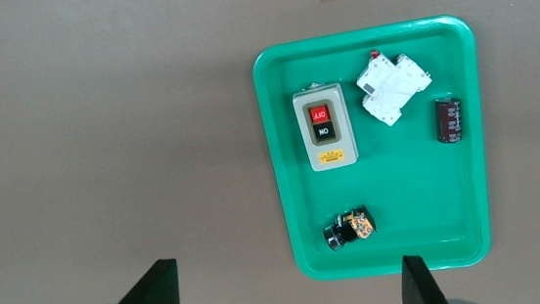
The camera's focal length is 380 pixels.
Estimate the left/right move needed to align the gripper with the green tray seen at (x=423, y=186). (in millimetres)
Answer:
152 millimetres right
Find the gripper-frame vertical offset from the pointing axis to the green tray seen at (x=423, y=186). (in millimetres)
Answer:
54 millimetres down
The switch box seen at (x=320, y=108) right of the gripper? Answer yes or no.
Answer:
yes
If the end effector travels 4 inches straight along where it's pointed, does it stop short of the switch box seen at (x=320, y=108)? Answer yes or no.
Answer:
yes
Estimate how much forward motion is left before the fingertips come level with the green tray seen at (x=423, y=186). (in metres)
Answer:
about 0.34 metres
